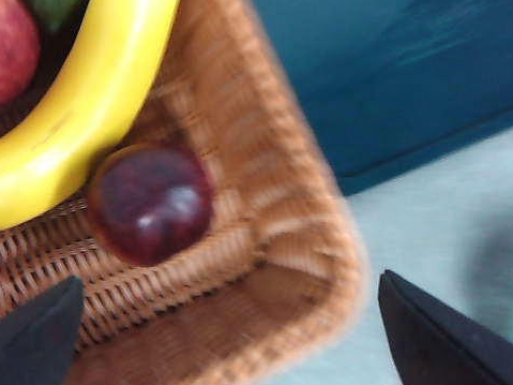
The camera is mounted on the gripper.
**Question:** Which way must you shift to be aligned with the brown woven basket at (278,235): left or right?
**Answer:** right

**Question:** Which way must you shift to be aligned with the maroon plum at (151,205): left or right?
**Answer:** left

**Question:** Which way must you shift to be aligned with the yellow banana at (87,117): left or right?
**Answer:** left

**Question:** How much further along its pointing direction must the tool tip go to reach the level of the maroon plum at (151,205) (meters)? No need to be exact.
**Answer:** about 0.09 meters

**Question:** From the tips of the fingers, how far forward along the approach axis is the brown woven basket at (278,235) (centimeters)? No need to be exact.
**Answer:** about 13 centimeters

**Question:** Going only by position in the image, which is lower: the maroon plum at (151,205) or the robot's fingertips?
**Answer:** the robot's fingertips

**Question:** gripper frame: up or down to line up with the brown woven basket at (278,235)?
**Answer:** down

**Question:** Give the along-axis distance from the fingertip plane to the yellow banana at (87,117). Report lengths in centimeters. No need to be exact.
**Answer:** about 12 centimeters

